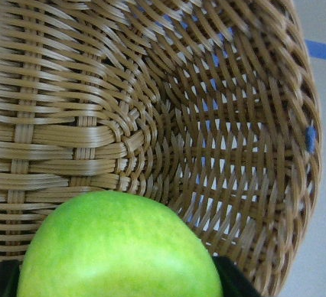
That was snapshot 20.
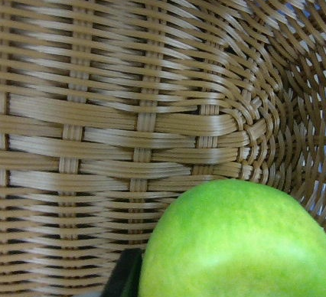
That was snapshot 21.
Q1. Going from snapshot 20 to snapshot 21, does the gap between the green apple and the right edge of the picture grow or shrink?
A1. shrink

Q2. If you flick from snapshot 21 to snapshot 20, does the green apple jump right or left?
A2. left

